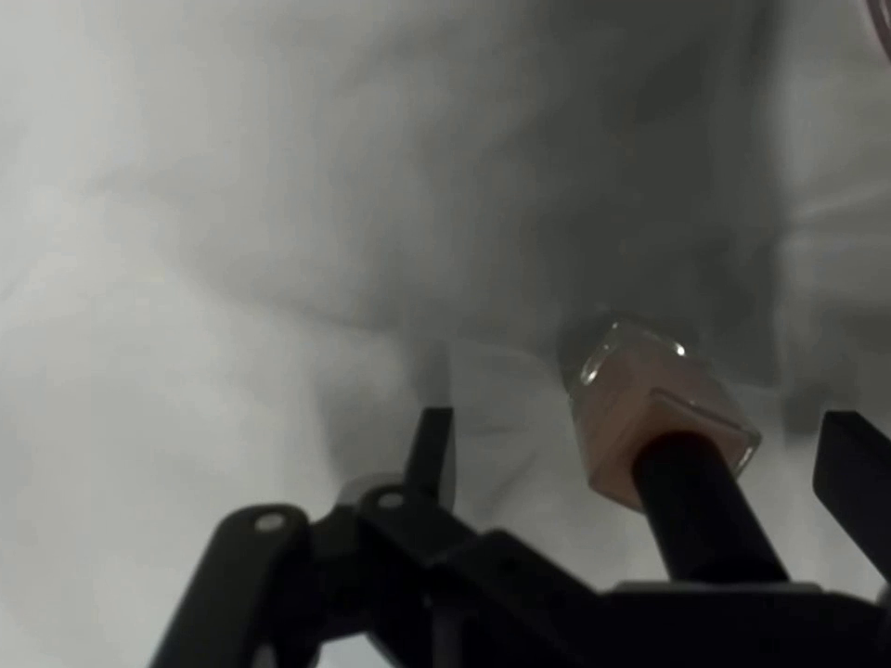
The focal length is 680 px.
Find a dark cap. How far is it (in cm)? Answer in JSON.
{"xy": [698, 506], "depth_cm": 12.1}
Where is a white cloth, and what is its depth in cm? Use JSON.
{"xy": [145, 325], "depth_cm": 16.5}
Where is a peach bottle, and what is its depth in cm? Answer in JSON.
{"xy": [641, 394], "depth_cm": 14.0}
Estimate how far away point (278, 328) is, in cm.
16.7
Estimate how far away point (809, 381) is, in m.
0.174
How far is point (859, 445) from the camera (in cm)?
14.1
